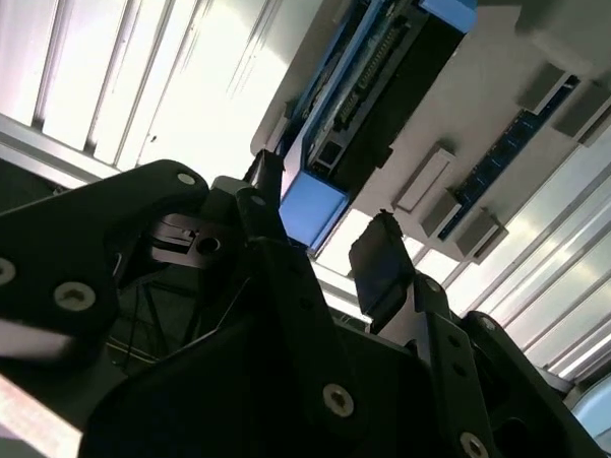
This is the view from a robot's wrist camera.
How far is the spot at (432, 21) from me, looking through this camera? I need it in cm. 12.4 cm
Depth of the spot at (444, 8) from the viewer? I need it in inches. 4.5 in
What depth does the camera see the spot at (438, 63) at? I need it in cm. 13.0 cm
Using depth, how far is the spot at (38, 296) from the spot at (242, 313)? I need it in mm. 41 mm
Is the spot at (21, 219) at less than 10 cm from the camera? yes
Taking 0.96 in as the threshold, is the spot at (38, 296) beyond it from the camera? yes
